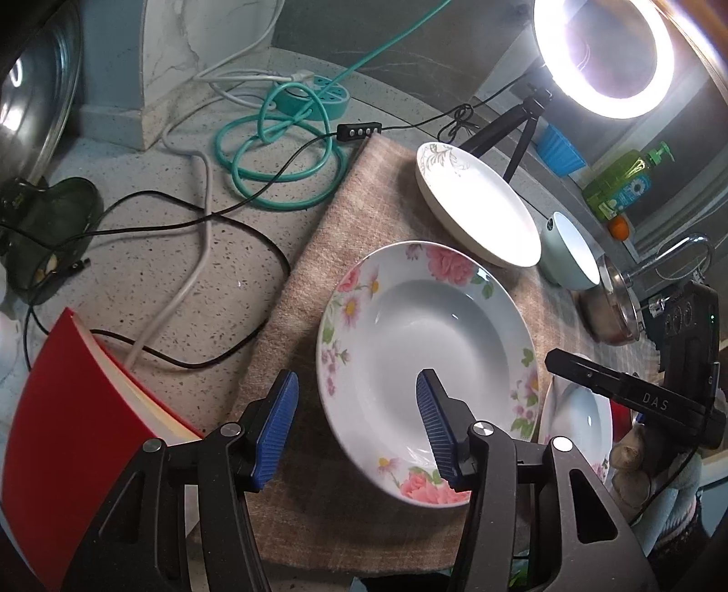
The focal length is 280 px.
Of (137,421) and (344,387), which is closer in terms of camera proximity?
(137,421)

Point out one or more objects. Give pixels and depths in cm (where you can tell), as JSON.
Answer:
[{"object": "rose-rimmed deep plate", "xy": [428, 364]}, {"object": "plaid cloth", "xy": [296, 292], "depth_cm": 17.6}]

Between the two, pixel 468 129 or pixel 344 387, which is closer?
pixel 344 387

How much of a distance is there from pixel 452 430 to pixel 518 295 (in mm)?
236

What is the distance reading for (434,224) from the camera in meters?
0.256

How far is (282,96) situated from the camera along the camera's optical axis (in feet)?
0.935

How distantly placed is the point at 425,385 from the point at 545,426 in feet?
0.544

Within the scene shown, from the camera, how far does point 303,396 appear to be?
0.155 metres

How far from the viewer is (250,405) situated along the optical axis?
0.090 m

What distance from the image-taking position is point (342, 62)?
339 mm

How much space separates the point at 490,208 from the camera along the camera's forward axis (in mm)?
316

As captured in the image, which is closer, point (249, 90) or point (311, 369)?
point (311, 369)

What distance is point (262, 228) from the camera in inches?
8.75

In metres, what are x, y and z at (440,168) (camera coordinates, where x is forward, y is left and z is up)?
(0.299, -0.097, 0.161)

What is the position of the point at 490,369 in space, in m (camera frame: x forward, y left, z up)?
(0.201, -0.104, -0.053)

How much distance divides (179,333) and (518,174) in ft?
1.848

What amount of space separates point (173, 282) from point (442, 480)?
227mm

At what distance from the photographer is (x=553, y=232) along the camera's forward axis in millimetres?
269
